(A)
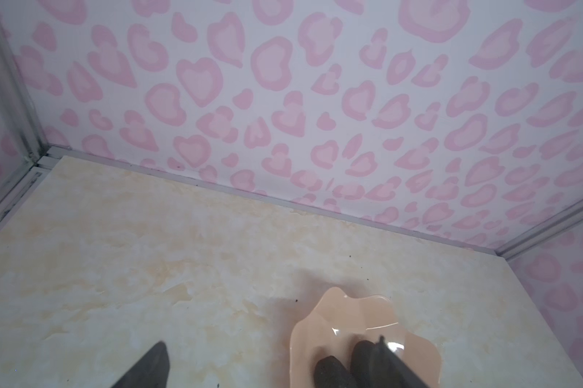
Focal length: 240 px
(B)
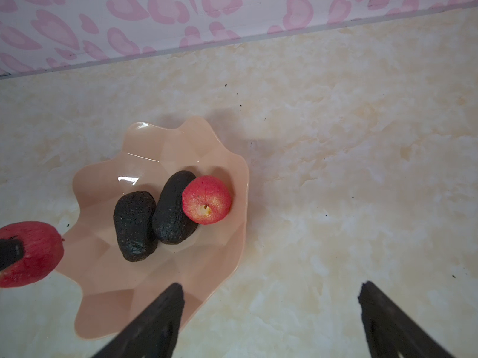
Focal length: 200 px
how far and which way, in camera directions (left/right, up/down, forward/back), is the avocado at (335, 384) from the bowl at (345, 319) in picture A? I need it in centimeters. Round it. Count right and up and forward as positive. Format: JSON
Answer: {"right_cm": -4, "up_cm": -4, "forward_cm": -9}
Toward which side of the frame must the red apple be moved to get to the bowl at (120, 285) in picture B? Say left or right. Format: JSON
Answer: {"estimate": "left"}
